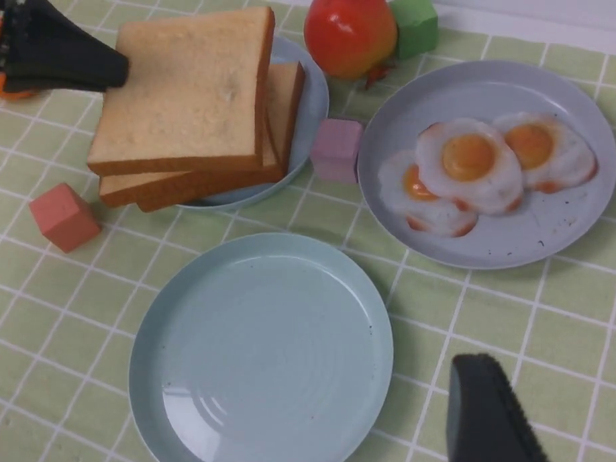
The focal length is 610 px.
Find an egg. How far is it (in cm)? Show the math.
Position in the image: (468, 163)
Opposite edges: (419, 166), (519, 166)
Apparent size = 519 - 419 = 100 px
Real size ~ 7.3 cm
Depth = focal length * real size / apparent size = 610 * 7.3 / 100 = 44.5 cm
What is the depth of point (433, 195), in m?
0.459
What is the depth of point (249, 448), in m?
0.407
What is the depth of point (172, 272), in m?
0.483
